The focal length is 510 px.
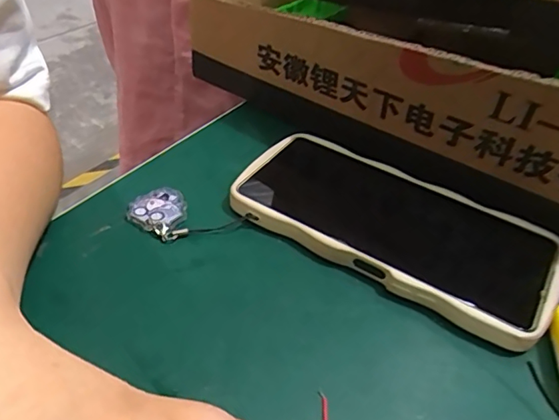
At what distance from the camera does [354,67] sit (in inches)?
11.67

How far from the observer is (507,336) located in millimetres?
227

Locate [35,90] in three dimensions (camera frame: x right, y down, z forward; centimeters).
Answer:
(-13.1, -6.4, 27.0)

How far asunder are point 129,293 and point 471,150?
0.196 m

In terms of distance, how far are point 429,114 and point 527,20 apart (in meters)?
0.067

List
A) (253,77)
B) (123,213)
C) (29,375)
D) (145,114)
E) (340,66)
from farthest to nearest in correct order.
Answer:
(145,114) → (253,77) → (340,66) → (123,213) → (29,375)

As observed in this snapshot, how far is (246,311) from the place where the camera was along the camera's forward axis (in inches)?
9.29

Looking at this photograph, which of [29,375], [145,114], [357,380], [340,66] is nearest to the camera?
[29,375]

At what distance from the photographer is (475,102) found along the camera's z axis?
0.265 m

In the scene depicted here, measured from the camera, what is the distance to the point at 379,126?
0.314 metres

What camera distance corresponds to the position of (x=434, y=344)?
0.231 metres

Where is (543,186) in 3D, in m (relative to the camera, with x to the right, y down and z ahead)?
(0.137, -0.012, 0.271)

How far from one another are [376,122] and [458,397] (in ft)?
0.545

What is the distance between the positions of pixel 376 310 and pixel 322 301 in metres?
0.026

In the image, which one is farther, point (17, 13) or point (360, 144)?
point (360, 144)

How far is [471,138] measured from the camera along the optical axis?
0.918 feet

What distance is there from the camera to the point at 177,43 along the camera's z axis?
0.478 metres

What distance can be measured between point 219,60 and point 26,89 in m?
0.140

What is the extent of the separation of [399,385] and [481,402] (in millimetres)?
33

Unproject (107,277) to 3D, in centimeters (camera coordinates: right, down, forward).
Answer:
(-8.4, 3.3, 24.6)

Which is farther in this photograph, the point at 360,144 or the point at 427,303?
the point at 360,144

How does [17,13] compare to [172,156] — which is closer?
[17,13]

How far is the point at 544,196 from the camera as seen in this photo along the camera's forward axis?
0.275 metres
